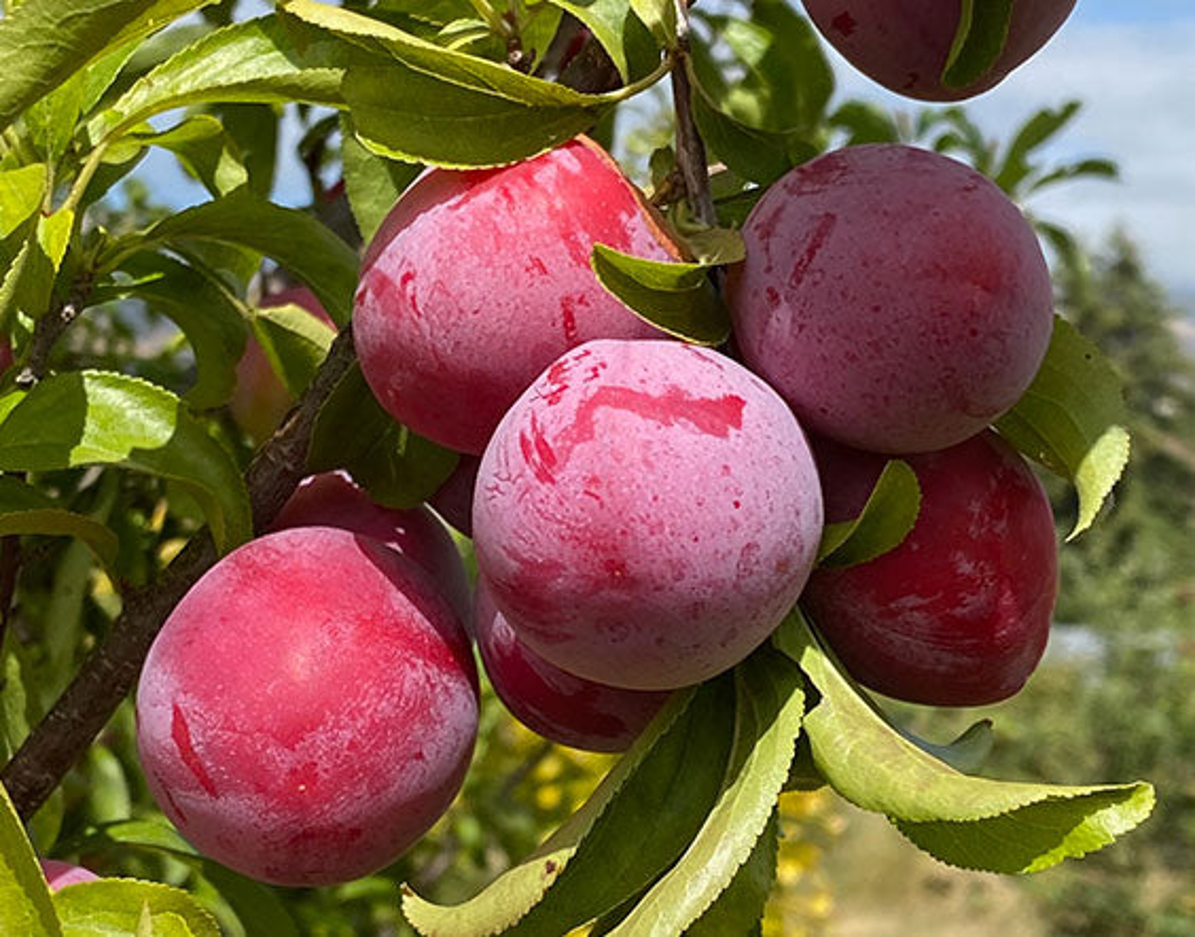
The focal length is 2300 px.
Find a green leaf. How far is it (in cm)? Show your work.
Location: (943, 789)
Edges: (778, 645), (1096, 849)
Apparent size = √((1096 - 778)² + (849 - 645)²) = 378 px
True size ≈ 5.7 cm
Distance = focal length · true size / apparent size = 2300 · 5.7 / 378 = 34.7 cm
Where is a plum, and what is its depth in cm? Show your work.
Location: (308, 706)
Edges: (244, 872), (367, 537)
Apparent size = √((367 - 244)² + (872 - 537)²) = 357 px
True size ≈ 6.2 cm
Distance = focal length · true size / apparent size = 2300 · 6.2 / 357 = 39.9 cm
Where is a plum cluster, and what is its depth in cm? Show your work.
Location: (615, 494)
Edges: (145, 743), (1041, 272)
Apparent size = √((1041 - 145)² + (743 - 272)²) = 1012 px
True size ≈ 16.5 cm
Distance = focal length · true size / apparent size = 2300 · 16.5 / 1012 = 37.5 cm
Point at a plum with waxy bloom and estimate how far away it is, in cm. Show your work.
Location: (647, 511)
Edges: (562, 668), (727, 359)
Apparent size = √((727 - 562)² + (668 - 359)²) = 350 px
True size ≈ 5.4 cm
Distance = focal length · true size / apparent size = 2300 · 5.4 / 350 = 35.5 cm
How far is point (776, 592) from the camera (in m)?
0.356
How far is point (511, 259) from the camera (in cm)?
37.1
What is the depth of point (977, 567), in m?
0.386
